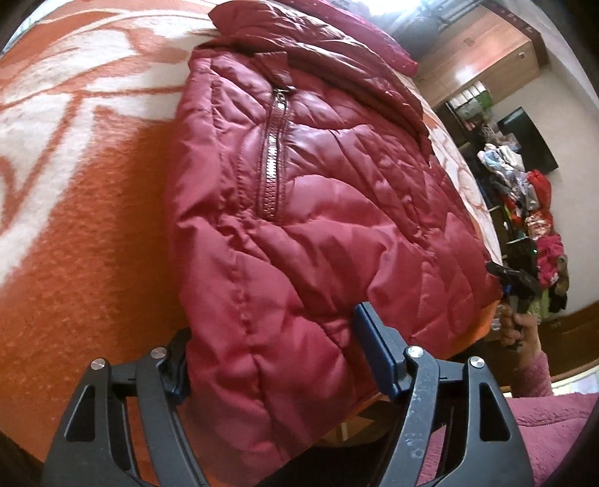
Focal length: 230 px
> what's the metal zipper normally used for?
opening and closing a pocket
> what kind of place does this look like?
it looks like a lived-in room in someone's home.
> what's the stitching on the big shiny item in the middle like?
quilted, with puffy padded sections
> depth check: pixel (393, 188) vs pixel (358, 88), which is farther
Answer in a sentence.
It would be pixel (358, 88).
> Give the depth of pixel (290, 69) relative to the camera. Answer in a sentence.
Its depth is about 20 centimetres.
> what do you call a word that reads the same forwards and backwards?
a palindrome
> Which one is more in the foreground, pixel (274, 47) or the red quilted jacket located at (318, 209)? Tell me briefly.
Closer: the red quilted jacket located at (318, 209)
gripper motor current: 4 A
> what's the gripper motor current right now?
4 A
